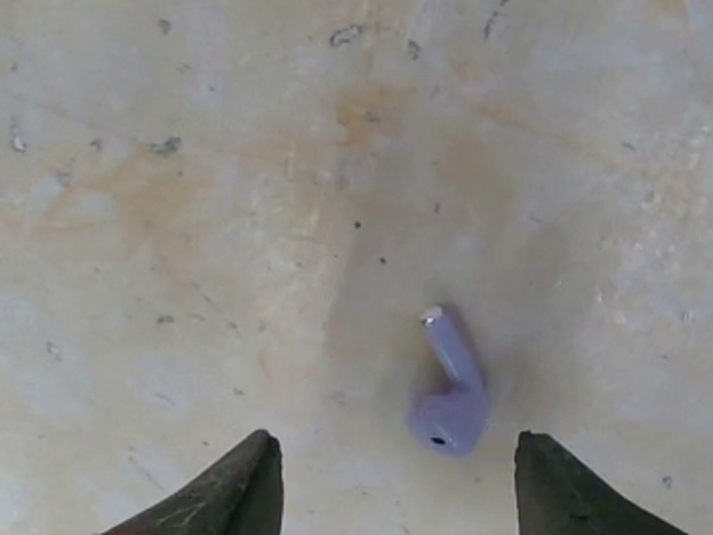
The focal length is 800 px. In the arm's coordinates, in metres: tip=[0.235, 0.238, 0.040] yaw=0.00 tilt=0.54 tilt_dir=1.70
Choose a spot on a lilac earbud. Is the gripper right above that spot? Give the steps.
Lilac earbud: at (448, 420)
Spot straight below the gripper: (414, 386)
Offset right in the image ≈ 0.007 m
Offset up in the image ≈ -0.007 m
Image right, in the arm's axes = (cos(yaw), sin(yaw)) = (cos(0.00), sin(0.00)) = (1.000, 0.000)
Image up, in the arm's axes = (-sin(yaw), cos(yaw)) = (0.000, 1.000)
Move = offset right * image right + offset up * image up = 0.007 * (1.000, 0.000) + (-0.007) * (0.000, 1.000) = (0.007, -0.007) m
Target = tip + move = (0.235, 0.238) + (0.007, -0.007) = (0.242, 0.231) m
Distance to move = sqrt(0.007^2 + (-0.007)^2) = 0.010 m
Lined up (within 0.02 m)? 0.010 < 0.02, so yes
